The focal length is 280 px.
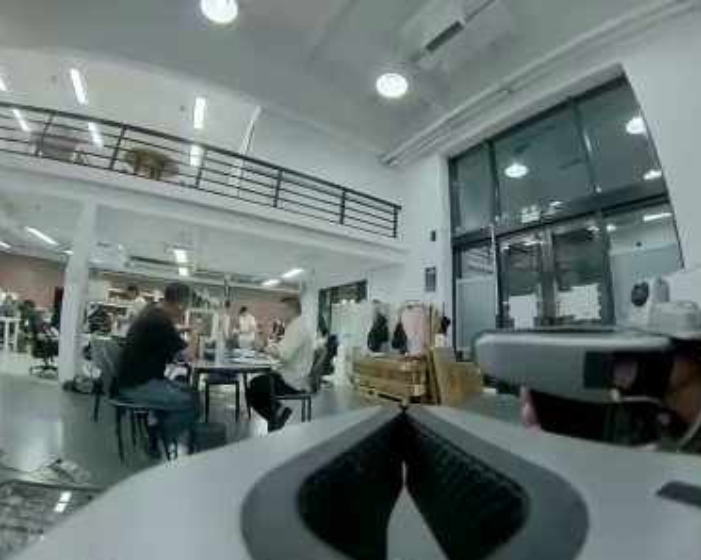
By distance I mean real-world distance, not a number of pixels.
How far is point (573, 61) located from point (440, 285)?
13.606ft

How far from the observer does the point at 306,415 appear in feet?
8.37

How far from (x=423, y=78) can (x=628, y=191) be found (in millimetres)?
3832

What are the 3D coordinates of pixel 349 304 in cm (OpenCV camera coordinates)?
(-2.7, 55.7, 644.8)

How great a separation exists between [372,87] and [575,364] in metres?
6.11

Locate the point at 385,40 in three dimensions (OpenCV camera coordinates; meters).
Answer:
(0.450, -3.961, 3.827)

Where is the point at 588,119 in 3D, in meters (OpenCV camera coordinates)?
(3.328, -2.319, 2.857)

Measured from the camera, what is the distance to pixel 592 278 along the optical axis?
2.81m

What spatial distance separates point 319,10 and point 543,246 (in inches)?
193.47

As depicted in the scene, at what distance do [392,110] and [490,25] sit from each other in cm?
268.4

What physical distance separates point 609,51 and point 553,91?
3.335 feet

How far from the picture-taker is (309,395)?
2.43 metres

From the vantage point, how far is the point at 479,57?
376.1 centimetres

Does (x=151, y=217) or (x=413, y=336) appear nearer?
(x=151, y=217)

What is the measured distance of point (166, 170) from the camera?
396.1cm

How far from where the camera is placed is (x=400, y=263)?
553.8 centimetres

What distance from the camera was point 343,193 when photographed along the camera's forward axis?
5154 mm

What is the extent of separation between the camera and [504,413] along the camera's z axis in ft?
9.44

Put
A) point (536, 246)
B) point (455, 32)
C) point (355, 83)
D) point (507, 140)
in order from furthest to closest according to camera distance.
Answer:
point (355, 83), point (507, 140), point (536, 246), point (455, 32)

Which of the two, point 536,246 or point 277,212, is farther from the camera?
point 277,212

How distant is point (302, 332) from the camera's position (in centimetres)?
247.8

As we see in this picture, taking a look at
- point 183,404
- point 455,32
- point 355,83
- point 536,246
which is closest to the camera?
point 183,404
